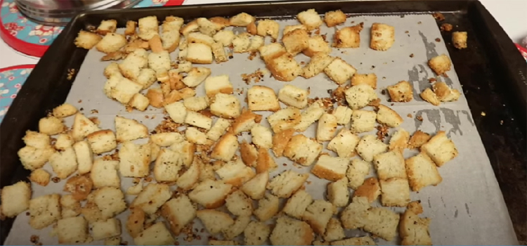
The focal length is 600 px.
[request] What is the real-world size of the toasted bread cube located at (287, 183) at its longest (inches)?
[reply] about 1.3 in
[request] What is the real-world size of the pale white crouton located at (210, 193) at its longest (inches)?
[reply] about 1.3 in
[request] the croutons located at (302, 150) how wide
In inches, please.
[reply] about 1.2 in
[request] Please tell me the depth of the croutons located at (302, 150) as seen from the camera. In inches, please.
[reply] about 19.1 in
